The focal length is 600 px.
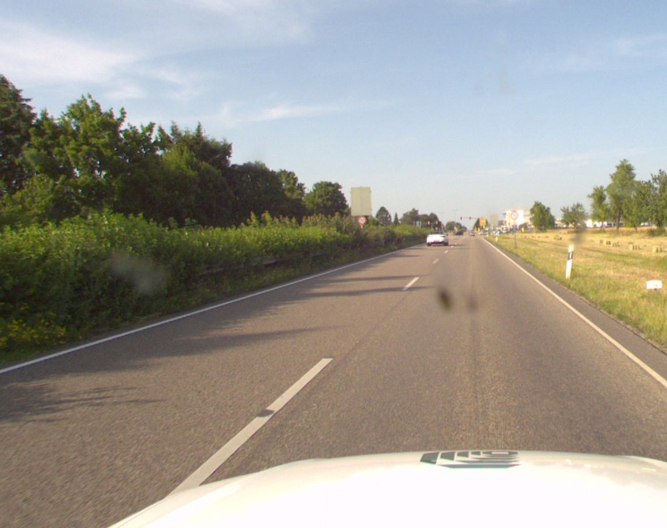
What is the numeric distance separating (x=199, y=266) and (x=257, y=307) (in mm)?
2611

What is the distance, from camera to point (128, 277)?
461 inches

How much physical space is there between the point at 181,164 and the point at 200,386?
169 ft

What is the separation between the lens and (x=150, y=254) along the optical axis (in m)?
12.9

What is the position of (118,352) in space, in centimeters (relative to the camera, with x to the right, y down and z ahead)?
(-266, 110, 862)

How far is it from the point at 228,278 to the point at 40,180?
3095 centimetres

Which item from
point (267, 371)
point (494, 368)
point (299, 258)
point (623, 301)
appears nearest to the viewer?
point (494, 368)

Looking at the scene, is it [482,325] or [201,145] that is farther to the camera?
[201,145]

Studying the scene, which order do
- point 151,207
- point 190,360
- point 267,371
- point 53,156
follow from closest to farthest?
point 267,371 < point 190,360 < point 53,156 < point 151,207

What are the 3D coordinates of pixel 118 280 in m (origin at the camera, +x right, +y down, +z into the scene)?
(-3.64, 0.26, 11.71)

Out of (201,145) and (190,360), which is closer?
(190,360)

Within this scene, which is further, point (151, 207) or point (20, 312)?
point (151, 207)

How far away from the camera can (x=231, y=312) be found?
39.9ft

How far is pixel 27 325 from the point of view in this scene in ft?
28.9

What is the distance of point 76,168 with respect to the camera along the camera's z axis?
48905 mm

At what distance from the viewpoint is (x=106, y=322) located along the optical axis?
10881mm

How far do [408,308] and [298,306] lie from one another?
2351 mm

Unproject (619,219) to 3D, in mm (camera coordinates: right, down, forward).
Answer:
(37897, -5625, 72733)

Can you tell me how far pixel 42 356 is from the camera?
8.61m

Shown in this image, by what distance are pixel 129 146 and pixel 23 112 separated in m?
6.47

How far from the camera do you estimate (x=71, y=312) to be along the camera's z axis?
10723mm

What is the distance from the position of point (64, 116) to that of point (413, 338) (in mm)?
46913

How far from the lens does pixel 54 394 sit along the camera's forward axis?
6.49 m
